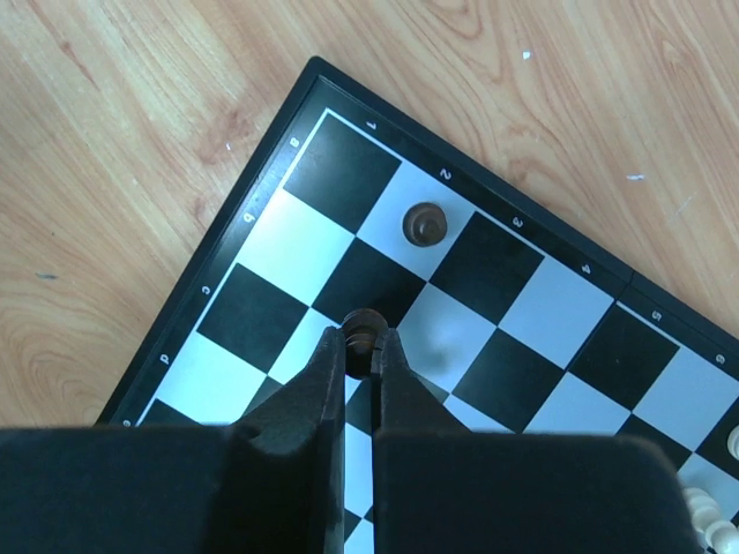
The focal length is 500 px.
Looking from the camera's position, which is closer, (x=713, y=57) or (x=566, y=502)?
(x=566, y=502)

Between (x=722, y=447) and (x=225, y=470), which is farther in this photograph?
(x=722, y=447)

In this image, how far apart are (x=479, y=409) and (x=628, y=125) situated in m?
0.124

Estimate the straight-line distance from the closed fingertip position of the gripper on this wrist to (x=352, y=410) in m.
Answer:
0.056

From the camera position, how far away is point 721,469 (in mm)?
193

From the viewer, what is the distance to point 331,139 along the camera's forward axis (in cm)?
17.6

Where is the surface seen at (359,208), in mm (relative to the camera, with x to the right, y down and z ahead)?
(-3, -25, 180)

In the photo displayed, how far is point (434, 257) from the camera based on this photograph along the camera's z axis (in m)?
0.182

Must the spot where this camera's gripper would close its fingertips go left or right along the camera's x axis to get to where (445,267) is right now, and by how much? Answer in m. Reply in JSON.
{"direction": "right", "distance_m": 0.029}

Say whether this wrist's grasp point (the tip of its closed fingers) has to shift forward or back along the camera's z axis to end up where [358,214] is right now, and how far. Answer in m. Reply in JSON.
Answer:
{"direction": "forward", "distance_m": 0.031}

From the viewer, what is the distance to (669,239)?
0.639ft

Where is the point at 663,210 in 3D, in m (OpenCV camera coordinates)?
(0.117, -0.027, 0.193)

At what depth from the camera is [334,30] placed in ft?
0.608

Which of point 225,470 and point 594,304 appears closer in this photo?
point 225,470

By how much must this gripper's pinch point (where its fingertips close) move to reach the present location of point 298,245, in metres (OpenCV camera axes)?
(-0.025, -0.030, 0.033)

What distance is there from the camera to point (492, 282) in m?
0.183

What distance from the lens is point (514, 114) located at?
0.619ft

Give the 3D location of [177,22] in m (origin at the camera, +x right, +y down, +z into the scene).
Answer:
(-0.072, -0.095, 0.187)

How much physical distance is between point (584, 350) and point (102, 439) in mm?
183

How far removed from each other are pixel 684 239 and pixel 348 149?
0.139 meters

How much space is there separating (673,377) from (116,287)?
22.4 cm

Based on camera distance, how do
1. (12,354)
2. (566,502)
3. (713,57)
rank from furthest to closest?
1. (12,354)
2. (713,57)
3. (566,502)

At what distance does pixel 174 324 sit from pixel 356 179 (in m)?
0.087

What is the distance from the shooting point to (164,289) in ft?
0.670

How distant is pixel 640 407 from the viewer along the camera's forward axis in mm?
190

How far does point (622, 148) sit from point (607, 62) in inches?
1.29

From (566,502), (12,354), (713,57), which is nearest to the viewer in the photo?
(566,502)
